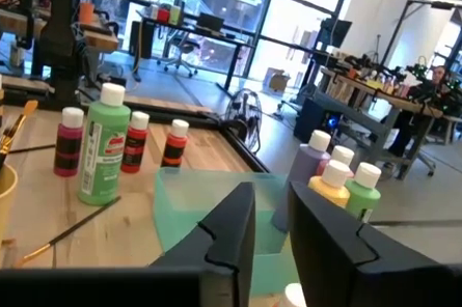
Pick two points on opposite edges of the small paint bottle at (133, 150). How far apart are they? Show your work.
Real span: about 10.2 cm
Endpoints: (130, 172), (141, 112)
Apparent span = sqrt((141 - 130)^2 + (172 - 112)^2) = 61 px
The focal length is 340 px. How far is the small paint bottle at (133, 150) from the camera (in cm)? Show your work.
Depth = focal length * real span / apparent span = 340 * 10.2 / 61 = 56.9 cm
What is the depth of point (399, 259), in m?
0.06
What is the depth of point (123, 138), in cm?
43.6
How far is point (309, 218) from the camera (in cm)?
8.4
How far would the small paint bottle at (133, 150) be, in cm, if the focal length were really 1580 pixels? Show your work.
Depth = focal length * real span / apparent span = 1580 * 10.2 / 61 = 264.2 cm
